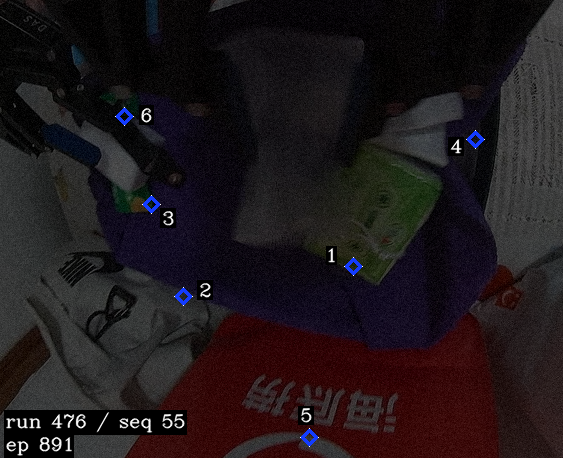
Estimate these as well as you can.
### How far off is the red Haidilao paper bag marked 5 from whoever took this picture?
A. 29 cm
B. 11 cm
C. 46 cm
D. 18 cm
B. 11 cm

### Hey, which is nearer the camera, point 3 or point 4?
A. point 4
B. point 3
A. point 4

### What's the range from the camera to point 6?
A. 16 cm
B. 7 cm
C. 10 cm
A. 16 cm

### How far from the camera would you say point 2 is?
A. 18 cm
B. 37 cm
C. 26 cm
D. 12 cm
C. 26 cm

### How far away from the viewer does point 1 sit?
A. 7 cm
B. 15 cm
B. 15 cm

